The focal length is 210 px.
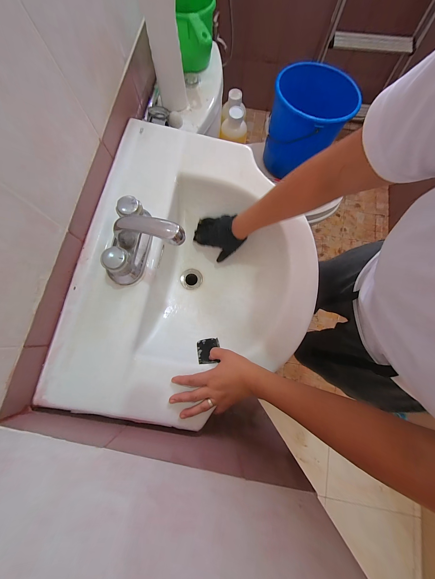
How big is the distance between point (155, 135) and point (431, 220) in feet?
1.807

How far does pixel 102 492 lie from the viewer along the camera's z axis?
0.220 metres

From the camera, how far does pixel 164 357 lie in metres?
0.421

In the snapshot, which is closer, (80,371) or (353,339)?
(80,371)

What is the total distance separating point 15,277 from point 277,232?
497 mm

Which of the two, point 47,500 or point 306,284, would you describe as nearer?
point 47,500

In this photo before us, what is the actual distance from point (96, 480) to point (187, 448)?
15.5 centimetres

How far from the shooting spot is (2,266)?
28.2 cm

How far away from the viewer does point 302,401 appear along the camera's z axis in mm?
306

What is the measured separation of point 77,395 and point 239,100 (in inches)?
38.96

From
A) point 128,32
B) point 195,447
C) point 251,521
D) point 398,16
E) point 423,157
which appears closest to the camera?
point 423,157

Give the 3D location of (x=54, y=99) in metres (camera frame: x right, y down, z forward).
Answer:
(-0.239, -0.279, 0.309)

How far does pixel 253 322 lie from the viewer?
19.07 inches

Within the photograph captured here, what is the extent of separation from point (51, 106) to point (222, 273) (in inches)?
17.32

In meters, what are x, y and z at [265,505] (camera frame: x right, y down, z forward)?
(0.055, 0.249, 0.243)

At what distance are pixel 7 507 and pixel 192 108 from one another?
79.6cm

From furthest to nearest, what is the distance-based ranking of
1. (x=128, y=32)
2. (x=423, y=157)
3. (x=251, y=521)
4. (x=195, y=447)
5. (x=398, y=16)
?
(x=398, y=16) → (x=128, y=32) → (x=195, y=447) → (x=251, y=521) → (x=423, y=157)

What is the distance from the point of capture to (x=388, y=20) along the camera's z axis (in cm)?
93.0

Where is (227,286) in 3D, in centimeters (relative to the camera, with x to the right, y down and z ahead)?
(2.7, -0.8, 57.2)

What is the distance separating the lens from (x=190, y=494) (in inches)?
9.40

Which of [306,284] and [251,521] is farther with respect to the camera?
[306,284]

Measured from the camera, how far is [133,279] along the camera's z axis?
16.80 inches

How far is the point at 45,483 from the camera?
0.720ft
